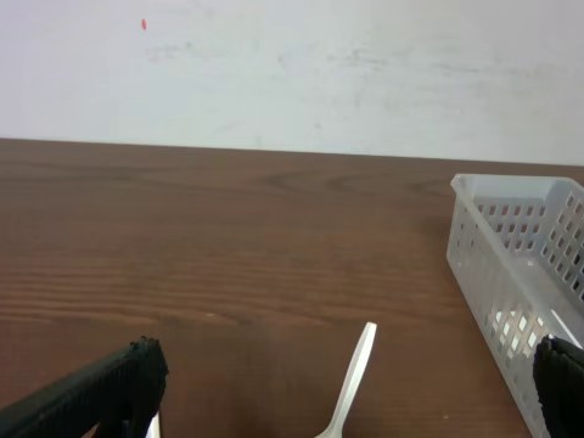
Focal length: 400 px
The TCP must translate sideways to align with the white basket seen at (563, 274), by 21.3 centimetres right.
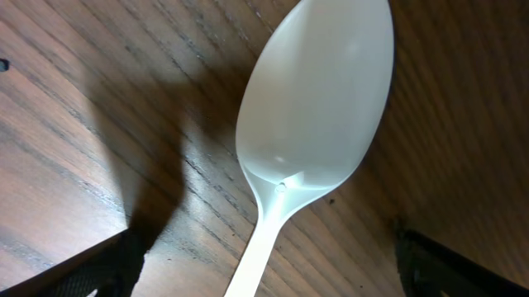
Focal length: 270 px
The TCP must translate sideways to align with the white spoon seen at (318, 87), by 1.5 centimetres right.
